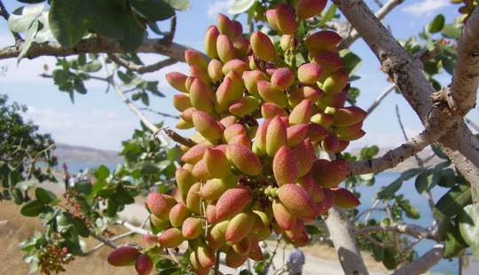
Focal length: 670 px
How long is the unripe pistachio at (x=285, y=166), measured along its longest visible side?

roughly 2.1 cm

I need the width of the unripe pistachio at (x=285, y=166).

roughly 1.4 cm

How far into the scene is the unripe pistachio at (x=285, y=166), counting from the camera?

roughly 36.3 cm

